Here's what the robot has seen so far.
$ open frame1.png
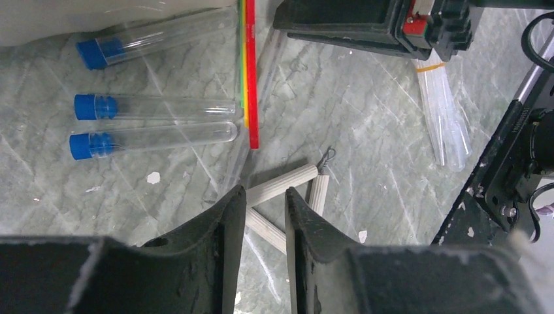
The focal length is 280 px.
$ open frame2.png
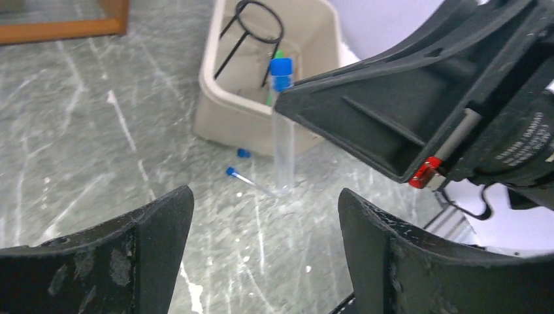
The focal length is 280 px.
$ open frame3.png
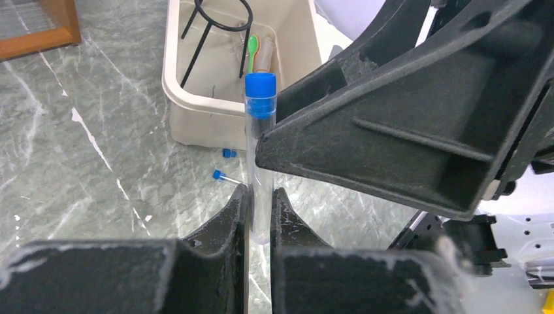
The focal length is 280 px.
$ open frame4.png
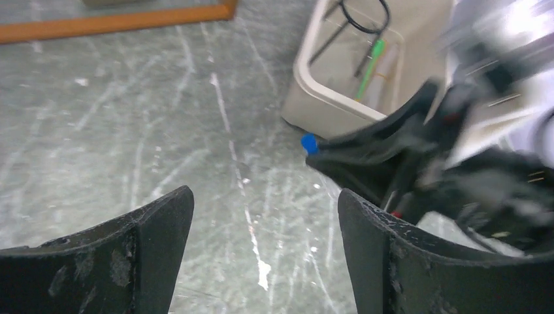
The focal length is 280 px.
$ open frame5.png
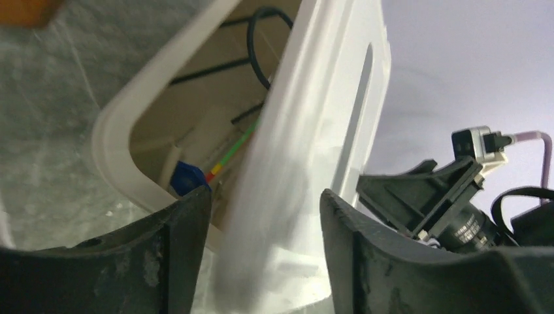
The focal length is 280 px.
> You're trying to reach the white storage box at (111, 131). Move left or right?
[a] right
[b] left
[b]
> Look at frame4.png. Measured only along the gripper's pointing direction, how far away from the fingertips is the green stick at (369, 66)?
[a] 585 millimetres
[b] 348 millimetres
[b]
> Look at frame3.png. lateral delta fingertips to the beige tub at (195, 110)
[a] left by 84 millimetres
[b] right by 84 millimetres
[a]
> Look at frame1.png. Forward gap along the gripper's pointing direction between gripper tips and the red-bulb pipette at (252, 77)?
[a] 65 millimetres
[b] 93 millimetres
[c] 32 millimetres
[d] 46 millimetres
[a]
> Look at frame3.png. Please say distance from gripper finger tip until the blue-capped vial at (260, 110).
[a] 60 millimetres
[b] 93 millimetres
[a]
